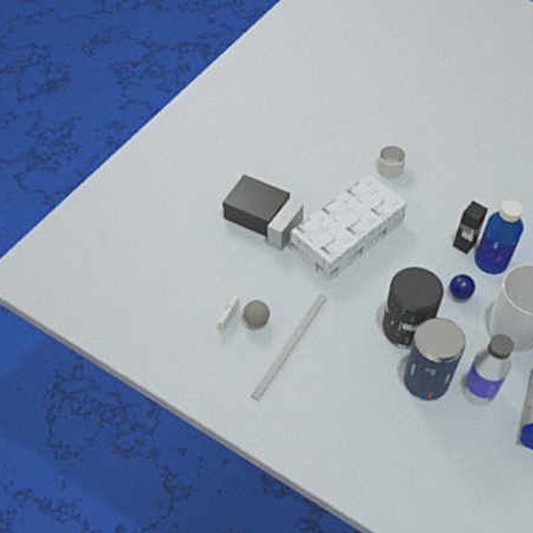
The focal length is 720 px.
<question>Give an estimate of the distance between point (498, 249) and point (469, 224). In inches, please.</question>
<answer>approx. 2 inches</answer>
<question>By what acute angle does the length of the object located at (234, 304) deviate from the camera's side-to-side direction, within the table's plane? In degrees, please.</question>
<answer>approx. 64°</answer>
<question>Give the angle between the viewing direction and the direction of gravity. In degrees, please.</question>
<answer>approx. 36°</answer>
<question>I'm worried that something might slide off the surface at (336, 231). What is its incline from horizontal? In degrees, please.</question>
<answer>approx. 0°</answer>
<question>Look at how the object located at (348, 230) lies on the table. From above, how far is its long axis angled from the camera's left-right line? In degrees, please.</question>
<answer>approx. 42°</answer>
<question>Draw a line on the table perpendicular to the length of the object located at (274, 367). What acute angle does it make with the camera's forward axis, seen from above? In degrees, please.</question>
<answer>approx. 58°</answer>
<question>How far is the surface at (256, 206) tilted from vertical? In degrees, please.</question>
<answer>approx. 90°</answer>
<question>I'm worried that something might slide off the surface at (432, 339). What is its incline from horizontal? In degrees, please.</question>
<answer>approx. 0°</answer>
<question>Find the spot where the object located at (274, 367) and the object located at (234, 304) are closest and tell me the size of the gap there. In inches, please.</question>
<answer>approx. 4 inches</answer>
